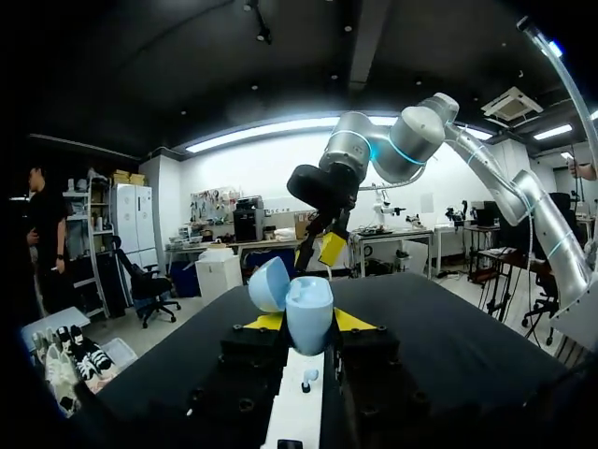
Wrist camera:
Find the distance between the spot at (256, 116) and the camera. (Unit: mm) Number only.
2658
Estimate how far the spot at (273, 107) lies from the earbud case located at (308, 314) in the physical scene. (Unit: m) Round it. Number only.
3.35
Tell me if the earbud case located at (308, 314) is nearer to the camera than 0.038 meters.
no
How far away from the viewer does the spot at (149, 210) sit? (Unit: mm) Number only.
2561
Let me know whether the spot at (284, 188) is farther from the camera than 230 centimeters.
yes
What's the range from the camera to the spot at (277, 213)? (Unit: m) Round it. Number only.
3.10
